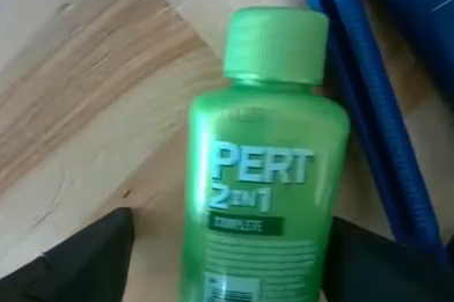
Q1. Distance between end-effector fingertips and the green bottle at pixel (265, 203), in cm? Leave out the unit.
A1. 3.4

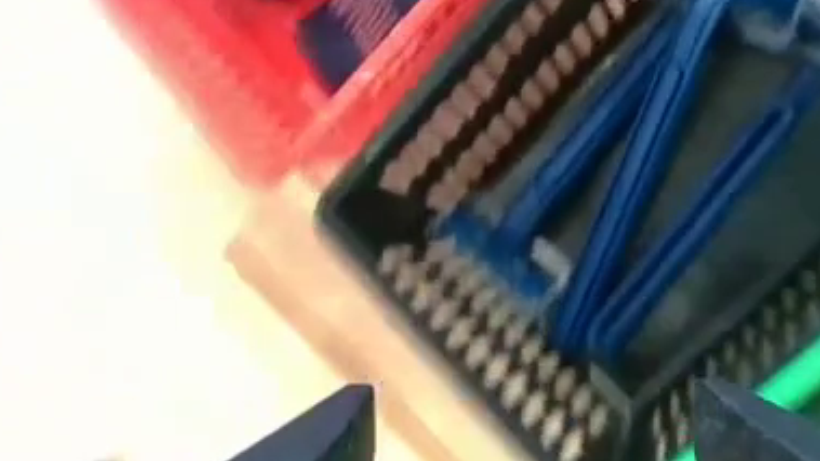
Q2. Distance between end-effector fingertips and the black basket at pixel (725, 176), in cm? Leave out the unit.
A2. 11.6

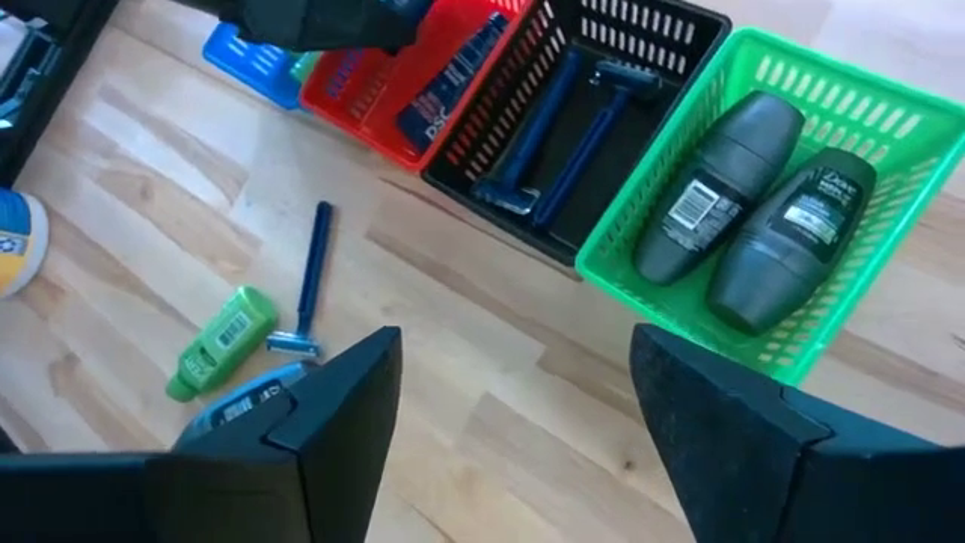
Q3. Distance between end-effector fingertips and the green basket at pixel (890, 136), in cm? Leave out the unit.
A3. 24.7

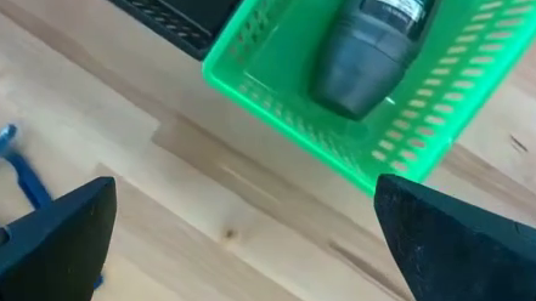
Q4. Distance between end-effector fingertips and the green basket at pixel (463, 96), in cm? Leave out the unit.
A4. 13.1

